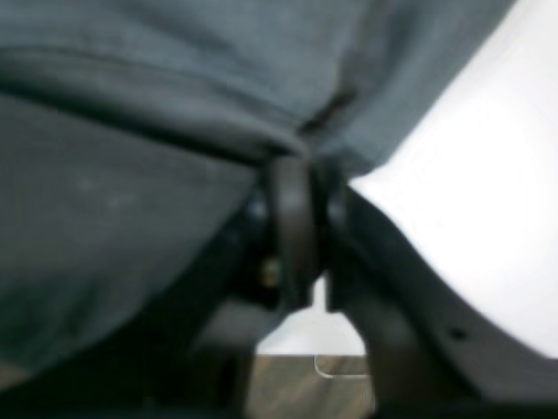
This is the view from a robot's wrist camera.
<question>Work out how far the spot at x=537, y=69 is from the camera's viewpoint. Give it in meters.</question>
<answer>0.115 meters</answer>
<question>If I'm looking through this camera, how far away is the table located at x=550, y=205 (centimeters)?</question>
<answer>13.1 centimeters</answer>
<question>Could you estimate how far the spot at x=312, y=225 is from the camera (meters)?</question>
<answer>0.097 meters</answer>
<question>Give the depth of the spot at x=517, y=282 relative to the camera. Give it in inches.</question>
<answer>5.5 inches</answer>
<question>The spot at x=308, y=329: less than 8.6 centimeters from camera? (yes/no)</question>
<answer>no</answer>
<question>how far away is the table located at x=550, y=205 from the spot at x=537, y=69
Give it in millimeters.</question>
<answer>52 millimeters</answer>
